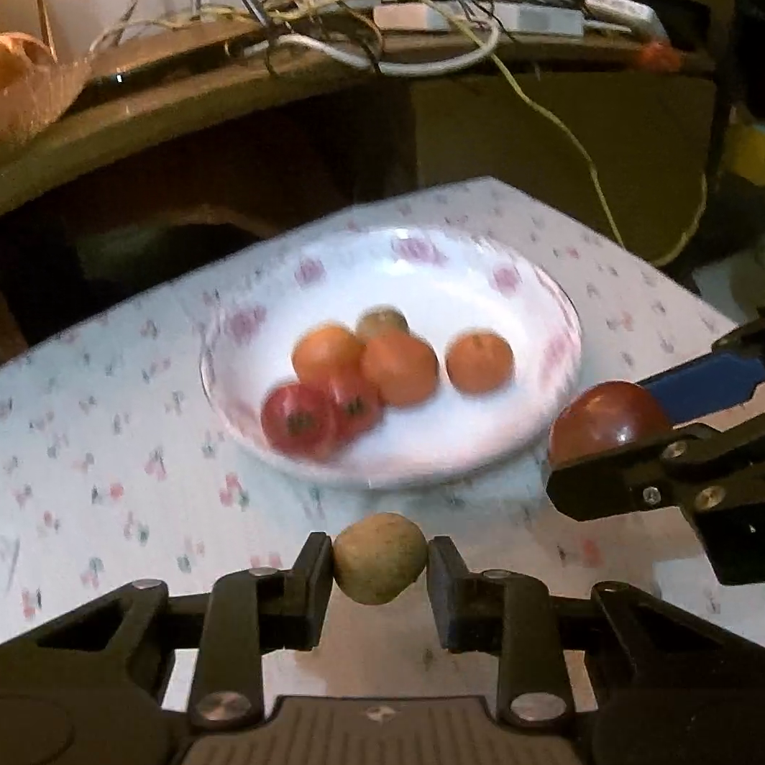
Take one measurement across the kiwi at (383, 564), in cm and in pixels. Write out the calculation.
Physical size ≈ 2.3 cm
Opposite edges: (355, 522), (402, 592)
Apparent size = √((402 − 355)² + (592 − 522)²) = 84 px
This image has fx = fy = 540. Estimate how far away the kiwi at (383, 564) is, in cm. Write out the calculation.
Distance = focal length × physical size ÷ apparent size = 540 × 2.3 ÷ 84 = 14.8 cm
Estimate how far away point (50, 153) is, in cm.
24.0
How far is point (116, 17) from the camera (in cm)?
46.3
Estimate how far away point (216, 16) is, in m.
0.41
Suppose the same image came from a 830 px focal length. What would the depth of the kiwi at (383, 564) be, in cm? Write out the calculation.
Distance = focal length × physical size ÷ apparent size = 830 × 2.3 ÷ 84 = 22.7 cm
